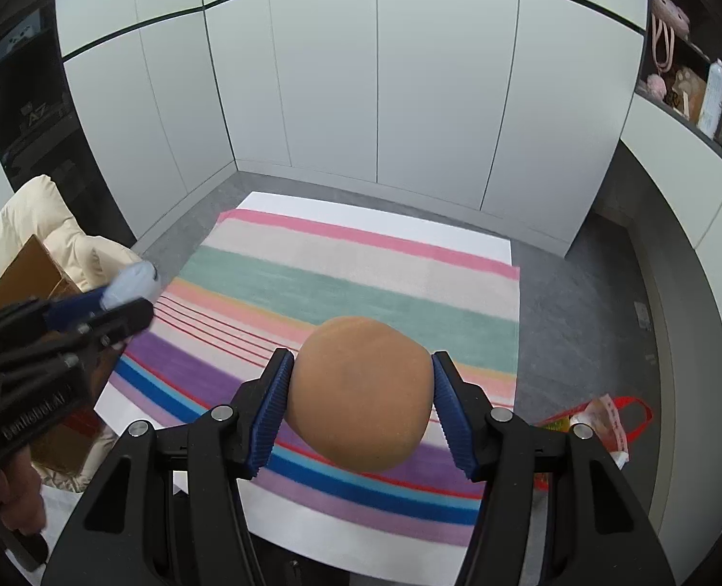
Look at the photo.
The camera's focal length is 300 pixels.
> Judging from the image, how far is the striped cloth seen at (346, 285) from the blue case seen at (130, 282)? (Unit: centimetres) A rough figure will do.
The Euclidean distance from the striped cloth seen at (346, 285) to the blue case seen at (130, 282) measures 32 cm.
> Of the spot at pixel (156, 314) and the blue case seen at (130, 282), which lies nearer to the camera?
Looking at the spot at pixel (156, 314) and the blue case seen at (130, 282), what sits nearer the lens is the blue case seen at (130, 282).
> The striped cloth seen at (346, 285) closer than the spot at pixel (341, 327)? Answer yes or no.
No.
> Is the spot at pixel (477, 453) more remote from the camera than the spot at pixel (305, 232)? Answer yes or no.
No.
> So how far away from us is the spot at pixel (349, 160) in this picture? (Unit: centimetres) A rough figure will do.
The camera is separated from the spot at pixel (349, 160) by 123 cm.
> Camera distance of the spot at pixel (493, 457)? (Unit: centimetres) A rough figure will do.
The camera sees the spot at pixel (493, 457) at a depth of 6 cm.
